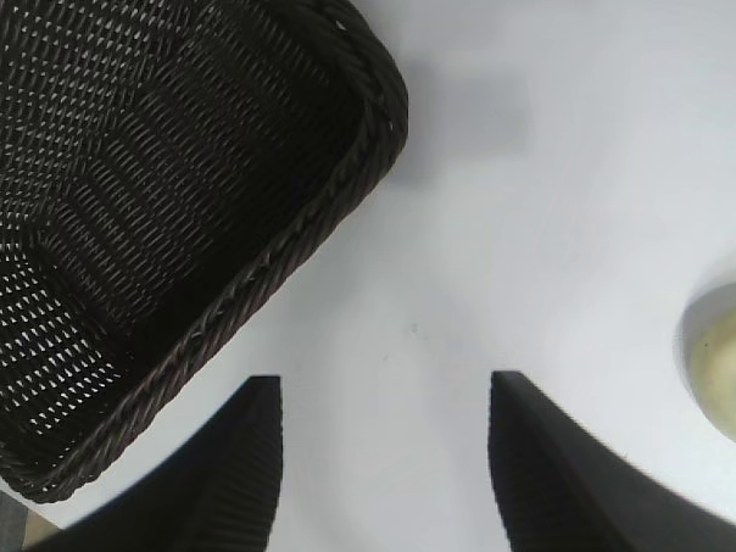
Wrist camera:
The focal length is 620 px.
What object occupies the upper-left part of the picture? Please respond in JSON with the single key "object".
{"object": "basket"}
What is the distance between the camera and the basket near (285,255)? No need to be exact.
257 millimeters, roughly.
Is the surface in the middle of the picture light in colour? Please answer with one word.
Yes
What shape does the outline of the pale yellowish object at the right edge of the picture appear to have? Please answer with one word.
Round
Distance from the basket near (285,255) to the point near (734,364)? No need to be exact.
roughly 183 millimeters
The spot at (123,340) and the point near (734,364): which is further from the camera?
The spot at (123,340) is deeper.
